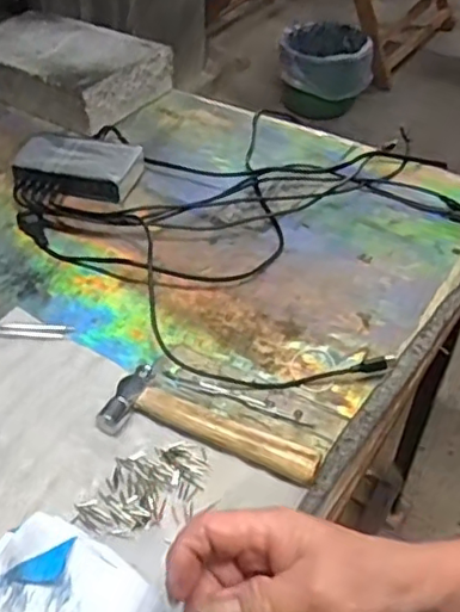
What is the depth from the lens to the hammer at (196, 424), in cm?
50.6
